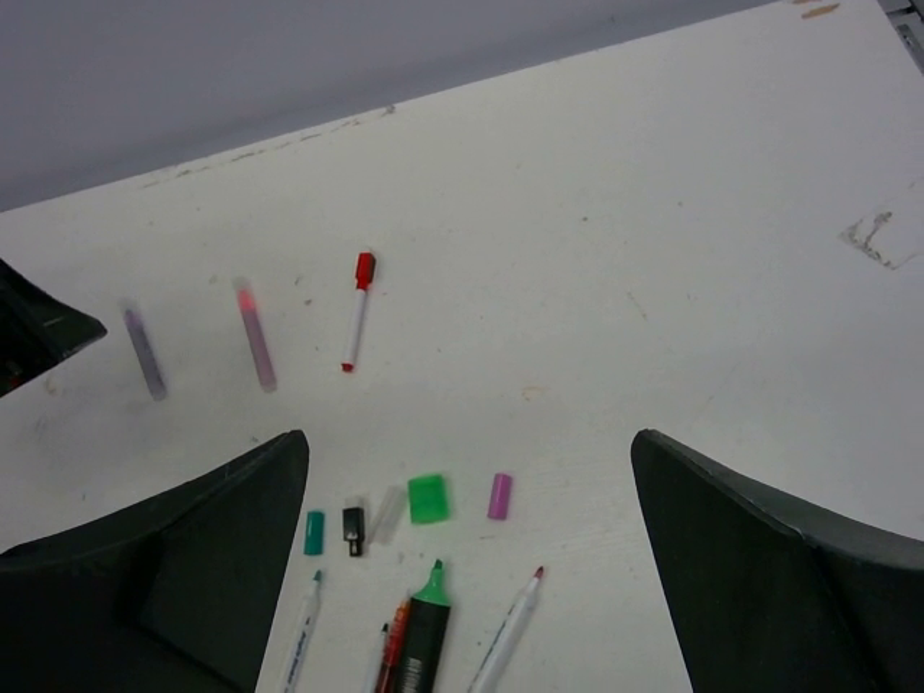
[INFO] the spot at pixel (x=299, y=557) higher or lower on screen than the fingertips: lower
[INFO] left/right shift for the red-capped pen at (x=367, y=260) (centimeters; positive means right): -8.9
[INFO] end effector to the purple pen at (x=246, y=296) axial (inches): 11.2
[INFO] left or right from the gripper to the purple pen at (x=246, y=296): left
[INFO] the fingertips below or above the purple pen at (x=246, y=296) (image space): below
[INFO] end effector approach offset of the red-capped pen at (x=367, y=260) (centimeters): 29.0
